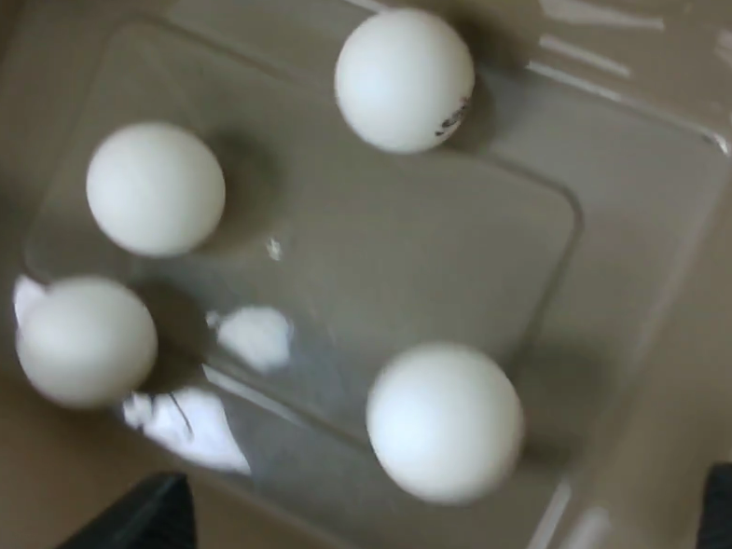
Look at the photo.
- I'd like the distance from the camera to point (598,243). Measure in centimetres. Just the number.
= 25.4
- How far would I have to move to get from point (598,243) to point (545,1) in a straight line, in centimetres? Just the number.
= 7.2
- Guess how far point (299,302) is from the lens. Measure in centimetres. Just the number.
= 27.8
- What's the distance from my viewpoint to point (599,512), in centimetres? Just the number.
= 24.6
